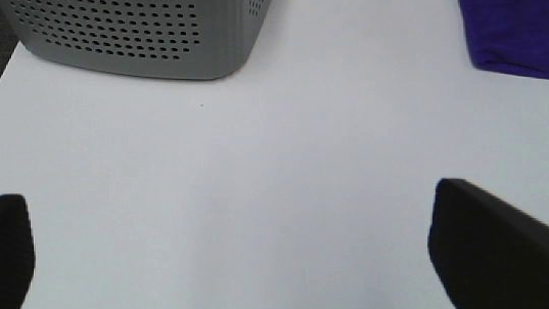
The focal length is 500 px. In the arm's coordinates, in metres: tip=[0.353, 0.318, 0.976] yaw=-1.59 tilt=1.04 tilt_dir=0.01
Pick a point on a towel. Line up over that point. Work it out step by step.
Towel: pixel (509, 14)
Going straight down, the gripper lands: below the image
Error right in the image ≈ 0.252 m
Error up in the image ≈ 0.290 m
Image right, in the arm's axes = (cos(yaw), sin(yaw)) = (cos(-1.59), sin(-1.59)) = (-0.019, -1.000)
Image up, in the arm's axes = (-sin(yaw), cos(yaw)) = (1.000, -0.019)
Move = error right · image right + error up · image up = 0.252 · (-0.019, -1.000) + 0.290 · (1.000, -0.019) = (0.285, -0.258) m
Target = tip + move = (0.353, 0.318) + (0.285, -0.258) = (0.638, 0.060) m
Length of the move = √(0.285² + (-0.258)²) = 0.384 m
Lined up before the move (within 0.02 m)? 0.384 ≥ 0.02, so no
